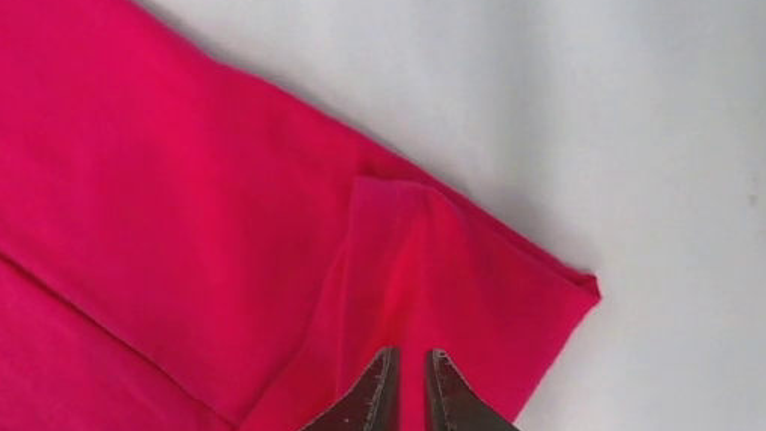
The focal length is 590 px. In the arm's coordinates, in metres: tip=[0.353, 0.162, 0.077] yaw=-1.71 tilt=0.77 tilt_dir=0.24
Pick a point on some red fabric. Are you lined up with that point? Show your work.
Red fabric: pixel (175, 256)
Going straight down, the gripper lands at: (466, 316)
Gap right in the picture ≈ -0.117 m
Gap up in the picture ≈ 0.017 m
Picture right, in the arm's axes = (cos(yaw), sin(yaw)) = (cos(-1.71), sin(-1.71)) = (-0.139, -0.990)
Picture up, in the arm's axes = (-sin(yaw), cos(yaw)) = (0.990, -0.139)
Move = gap right × picture right + gap up × picture up = -0.117 × (-0.139, -0.990) + 0.017 × (0.990, -0.139) = (0.033, 0.113) m
New position = tip + move = (0.353, 0.162) + (0.033, 0.113) = (0.386, 0.275) m
Distance to move = √(0.033² + 0.113²) = 0.118 m
Lined up (within 0.02 m)? 0.118 ≥ 0.02, so no
